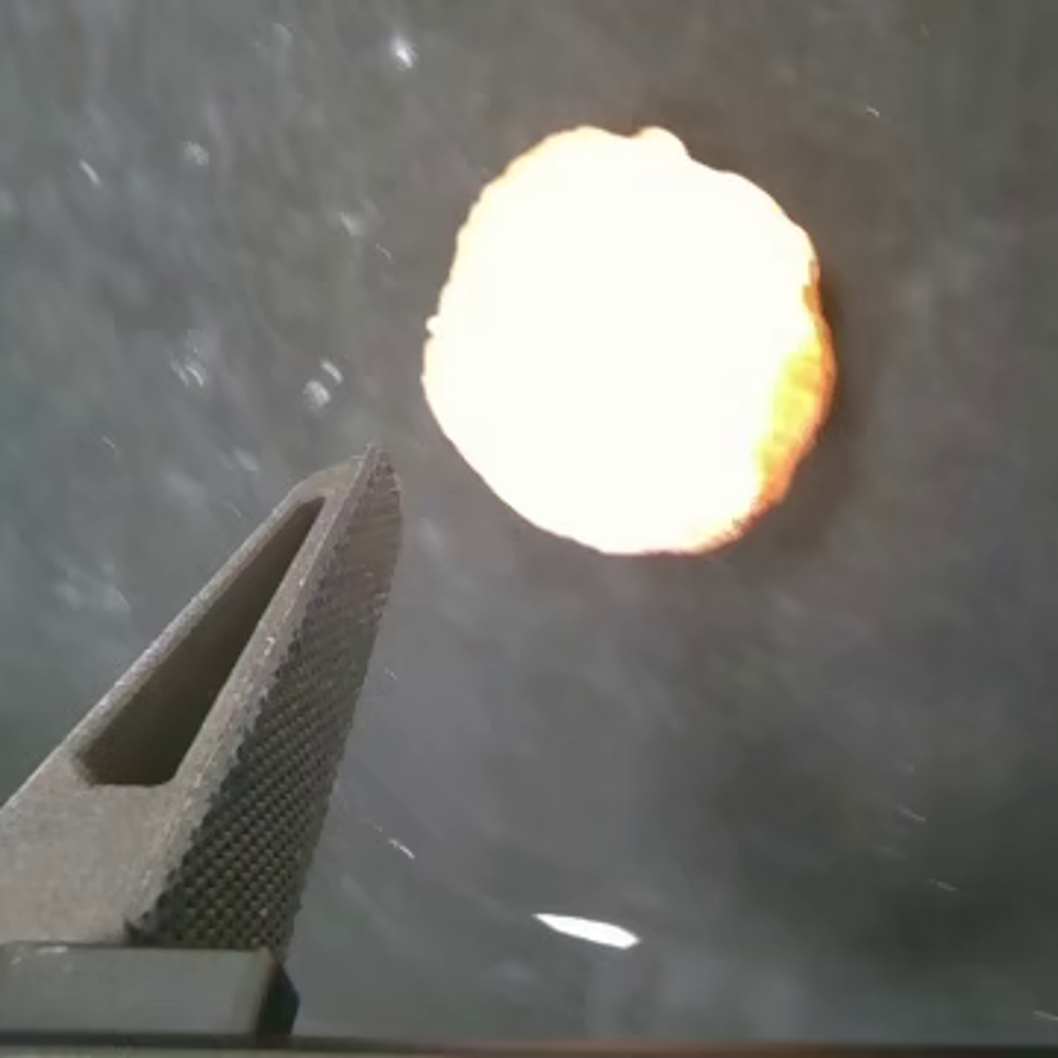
Operator: Does the width of the pastry exceed 4.7 centimetres? Answer yes or no.
Robot: Yes
